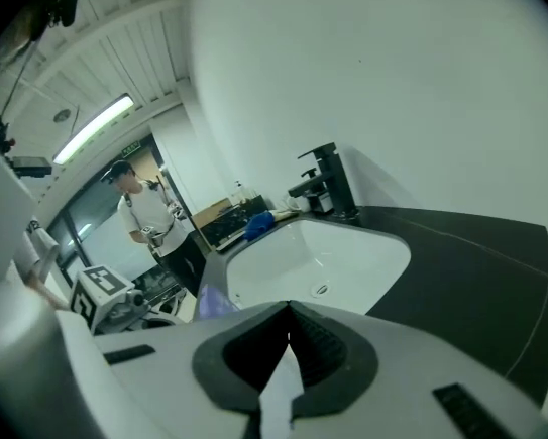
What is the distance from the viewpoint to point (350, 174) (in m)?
0.358

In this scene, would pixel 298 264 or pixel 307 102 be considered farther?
pixel 298 264

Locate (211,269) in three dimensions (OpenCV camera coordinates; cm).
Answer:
(-20.8, 16.3, 47.1)

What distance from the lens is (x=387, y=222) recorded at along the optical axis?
0.260m

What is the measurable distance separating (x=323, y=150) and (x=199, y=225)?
2.232 m

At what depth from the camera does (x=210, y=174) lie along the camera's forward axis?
215.8cm

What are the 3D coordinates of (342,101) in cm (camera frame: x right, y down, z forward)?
(14.1, -25.9, 26.6)

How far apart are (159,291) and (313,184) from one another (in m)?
3.396

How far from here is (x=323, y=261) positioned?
1.437 feet

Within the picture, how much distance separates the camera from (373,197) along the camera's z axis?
32.5 centimetres

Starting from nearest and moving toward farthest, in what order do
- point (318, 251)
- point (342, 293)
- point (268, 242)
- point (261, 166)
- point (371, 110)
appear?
point (371, 110) → point (342, 293) → point (318, 251) → point (268, 242) → point (261, 166)

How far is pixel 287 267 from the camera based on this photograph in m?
0.504

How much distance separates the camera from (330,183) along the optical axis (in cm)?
35.8

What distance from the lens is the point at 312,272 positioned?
0.445 meters

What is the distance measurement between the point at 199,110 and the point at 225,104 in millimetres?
1394

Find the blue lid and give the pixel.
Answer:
(211,301)

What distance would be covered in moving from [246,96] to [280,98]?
0.936 ft

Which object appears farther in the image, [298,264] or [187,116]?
[187,116]
